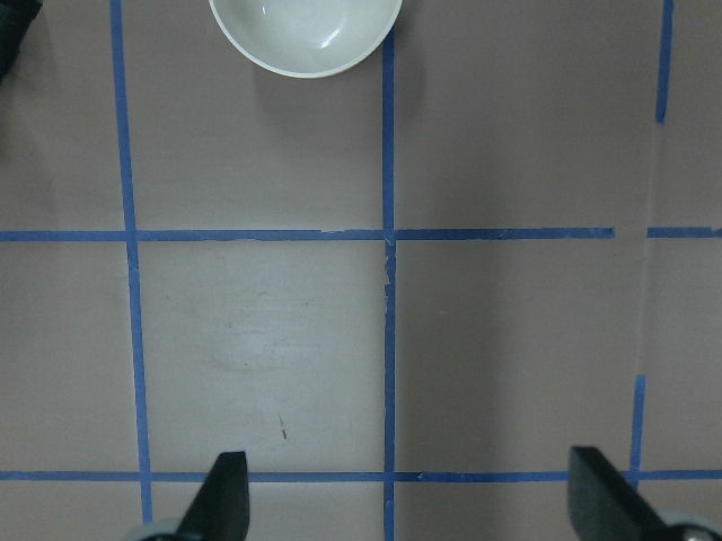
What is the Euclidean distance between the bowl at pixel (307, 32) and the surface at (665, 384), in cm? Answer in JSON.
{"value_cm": 46.4}
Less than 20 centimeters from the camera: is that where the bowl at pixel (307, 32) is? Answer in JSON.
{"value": false}
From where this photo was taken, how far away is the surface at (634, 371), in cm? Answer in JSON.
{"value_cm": 49.6}
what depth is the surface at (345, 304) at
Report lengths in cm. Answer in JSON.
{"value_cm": 49.0}
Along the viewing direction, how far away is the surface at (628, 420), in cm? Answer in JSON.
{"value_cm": 50.3}
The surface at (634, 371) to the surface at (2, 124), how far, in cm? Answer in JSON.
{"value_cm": 62.6}
